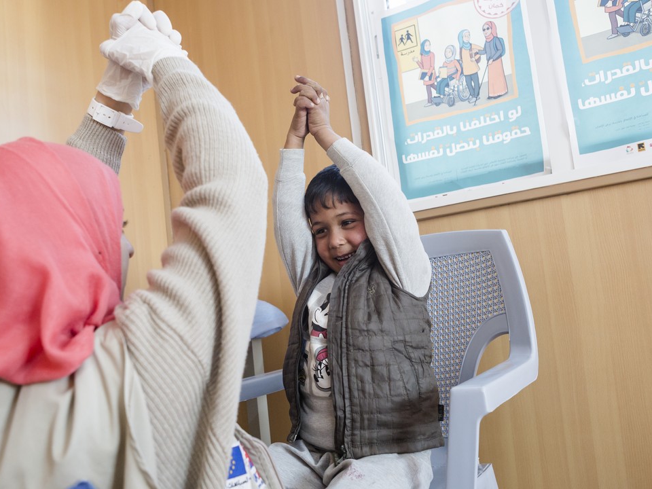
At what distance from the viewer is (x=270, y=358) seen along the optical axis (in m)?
1.76

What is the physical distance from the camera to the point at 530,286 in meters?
1.37

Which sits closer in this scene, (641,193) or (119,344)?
(119,344)

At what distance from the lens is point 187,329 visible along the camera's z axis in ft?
1.50

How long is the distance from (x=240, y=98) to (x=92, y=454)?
1642 mm

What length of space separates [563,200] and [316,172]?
0.72m

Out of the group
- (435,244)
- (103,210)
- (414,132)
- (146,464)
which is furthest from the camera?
(414,132)

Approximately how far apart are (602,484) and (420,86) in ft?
3.65

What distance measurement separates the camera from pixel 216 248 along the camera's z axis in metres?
0.47

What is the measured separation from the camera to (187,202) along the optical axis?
0.52 metres

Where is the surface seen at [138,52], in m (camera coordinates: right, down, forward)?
(-0.25, -0.25, 0.69)

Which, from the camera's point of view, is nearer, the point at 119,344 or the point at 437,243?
the point at 119,344

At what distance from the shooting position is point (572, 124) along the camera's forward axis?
4.43 ft

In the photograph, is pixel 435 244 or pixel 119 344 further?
pixel 435 244

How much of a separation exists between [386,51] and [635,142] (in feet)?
2.34

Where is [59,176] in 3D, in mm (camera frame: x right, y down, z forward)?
(-248, -63, 488)

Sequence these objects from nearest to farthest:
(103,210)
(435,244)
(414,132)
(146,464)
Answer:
(146,464) < (103,210) < (435,244) < (414,132)

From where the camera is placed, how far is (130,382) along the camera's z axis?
1.43 ft

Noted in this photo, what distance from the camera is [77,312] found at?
0.45 m

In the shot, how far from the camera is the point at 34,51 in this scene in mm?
1664

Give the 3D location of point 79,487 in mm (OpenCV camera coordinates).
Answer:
(-193, 190, 412)

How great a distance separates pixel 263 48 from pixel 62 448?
1.67 m

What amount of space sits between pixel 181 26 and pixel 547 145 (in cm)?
146
